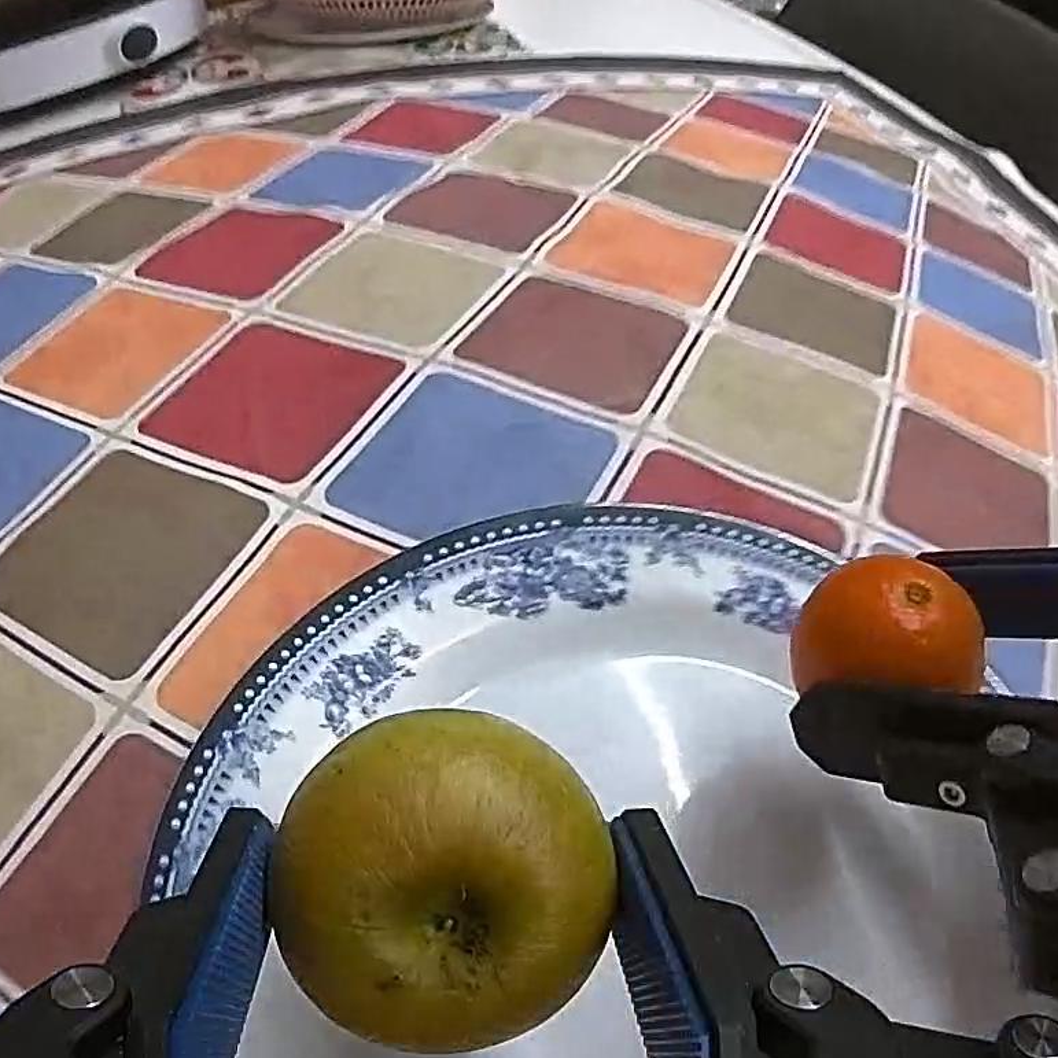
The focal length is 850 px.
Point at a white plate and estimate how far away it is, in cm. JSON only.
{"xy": [723, 723], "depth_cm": 19.1}
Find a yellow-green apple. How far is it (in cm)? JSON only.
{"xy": [445, 880], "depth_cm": 9.4}
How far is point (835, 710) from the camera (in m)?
0.132
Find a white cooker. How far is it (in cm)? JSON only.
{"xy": [51, 51], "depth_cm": 41.3}
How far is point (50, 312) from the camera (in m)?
0.303
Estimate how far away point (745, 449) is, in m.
0.251
